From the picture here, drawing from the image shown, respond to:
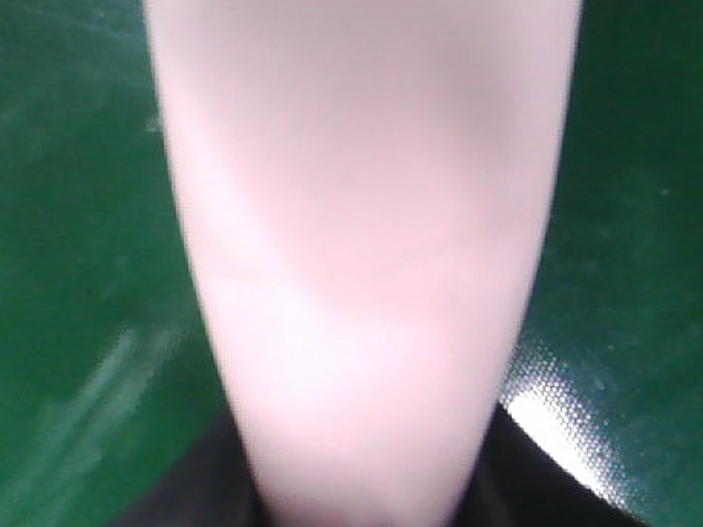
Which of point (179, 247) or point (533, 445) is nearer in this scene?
point (533, 445)

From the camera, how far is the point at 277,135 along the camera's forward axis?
0.074 m

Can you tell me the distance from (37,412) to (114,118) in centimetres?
7.1

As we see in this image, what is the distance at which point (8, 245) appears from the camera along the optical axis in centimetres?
14.9

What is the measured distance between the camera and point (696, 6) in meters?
0.118

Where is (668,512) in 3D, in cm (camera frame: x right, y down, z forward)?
(6.6, 5.2, 16.2)

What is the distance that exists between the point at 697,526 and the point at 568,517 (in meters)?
0.106

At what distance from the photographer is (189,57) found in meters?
0.075

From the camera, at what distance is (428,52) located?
7.0 centimetres

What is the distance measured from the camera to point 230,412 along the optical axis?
95 mm

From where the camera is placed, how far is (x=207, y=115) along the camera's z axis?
0.248 feet

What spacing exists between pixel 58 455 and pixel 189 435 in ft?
0.101

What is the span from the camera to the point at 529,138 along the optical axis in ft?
0.292

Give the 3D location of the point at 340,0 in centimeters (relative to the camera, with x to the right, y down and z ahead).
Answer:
(-0.1, -2.4, 6.8)

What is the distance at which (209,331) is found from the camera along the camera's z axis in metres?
0.155

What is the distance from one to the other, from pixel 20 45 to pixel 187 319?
0.196 feet

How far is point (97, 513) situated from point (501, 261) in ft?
0.437

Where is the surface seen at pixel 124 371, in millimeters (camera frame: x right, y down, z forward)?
(-47, 23, 160)

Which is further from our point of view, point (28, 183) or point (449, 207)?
point (28, 183)

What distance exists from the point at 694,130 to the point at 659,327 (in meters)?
0.038
